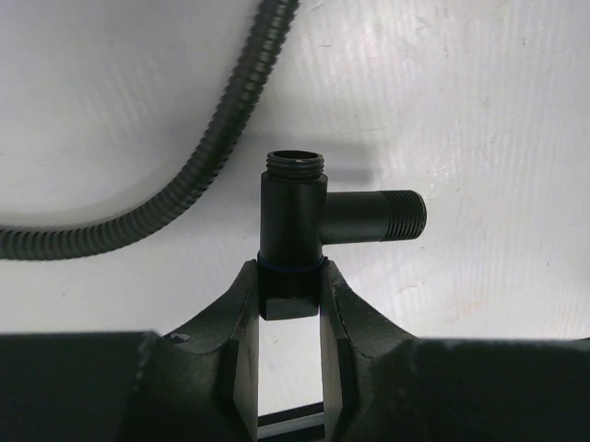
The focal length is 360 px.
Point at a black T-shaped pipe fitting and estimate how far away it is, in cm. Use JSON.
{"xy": [304, 218], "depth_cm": 12.2}
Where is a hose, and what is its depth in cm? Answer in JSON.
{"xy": [29, 244], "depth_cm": 16.0}
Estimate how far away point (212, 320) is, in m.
0.085
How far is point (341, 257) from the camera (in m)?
0.184
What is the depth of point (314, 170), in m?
0.121
